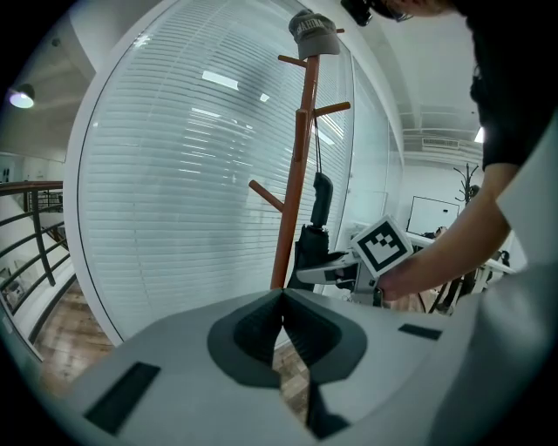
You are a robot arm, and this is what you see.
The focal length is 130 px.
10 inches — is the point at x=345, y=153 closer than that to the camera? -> no
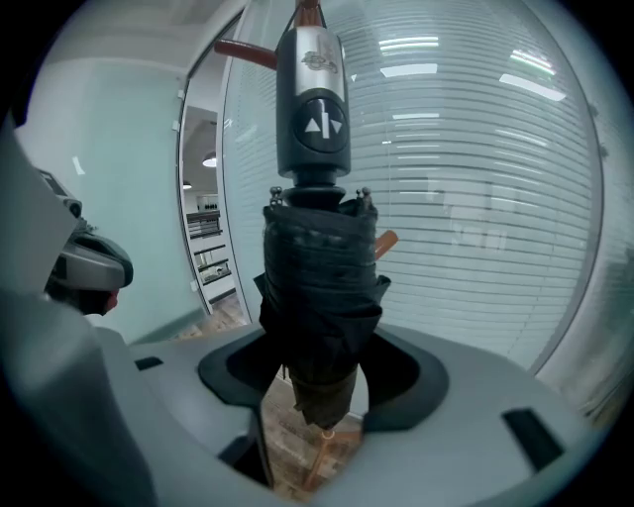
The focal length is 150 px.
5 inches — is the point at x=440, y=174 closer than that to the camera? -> no
